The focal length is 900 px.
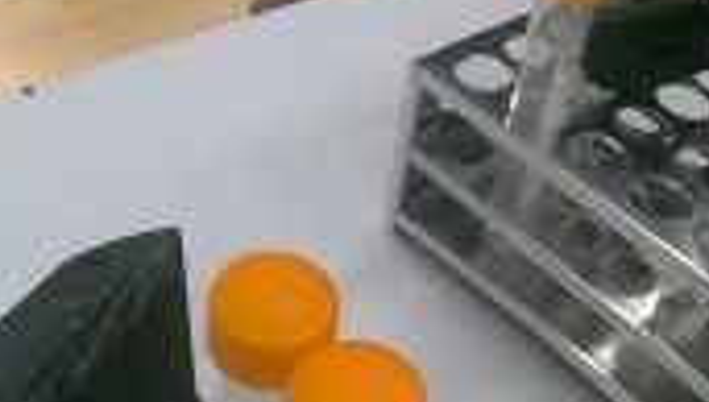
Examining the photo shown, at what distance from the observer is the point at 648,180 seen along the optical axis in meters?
0.253

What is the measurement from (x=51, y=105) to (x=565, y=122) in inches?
8.09

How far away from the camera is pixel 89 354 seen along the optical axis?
79mm

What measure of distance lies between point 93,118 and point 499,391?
0.190 m

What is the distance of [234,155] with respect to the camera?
35.5 centimetres

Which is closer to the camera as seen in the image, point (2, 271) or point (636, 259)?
point (636, 259)

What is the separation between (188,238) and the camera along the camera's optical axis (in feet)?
1.046

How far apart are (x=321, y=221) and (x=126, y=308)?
0.807 feet

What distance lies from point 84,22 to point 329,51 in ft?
0.395

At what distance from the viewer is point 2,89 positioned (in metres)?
0.401

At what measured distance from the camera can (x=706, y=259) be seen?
230 mm

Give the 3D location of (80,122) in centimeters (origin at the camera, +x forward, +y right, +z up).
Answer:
(35.8, -10.3, 2.9)

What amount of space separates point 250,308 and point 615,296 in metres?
0.150

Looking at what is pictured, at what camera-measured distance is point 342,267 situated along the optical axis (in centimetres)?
31.6

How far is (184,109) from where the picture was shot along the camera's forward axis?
37.1 cm

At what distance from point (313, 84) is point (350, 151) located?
45 mm

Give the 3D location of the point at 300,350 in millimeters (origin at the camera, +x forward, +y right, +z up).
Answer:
(139, -8, -23)

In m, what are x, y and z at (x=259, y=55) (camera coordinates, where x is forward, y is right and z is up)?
(0.405, -0.040, 0.063)

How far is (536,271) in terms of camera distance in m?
0.294
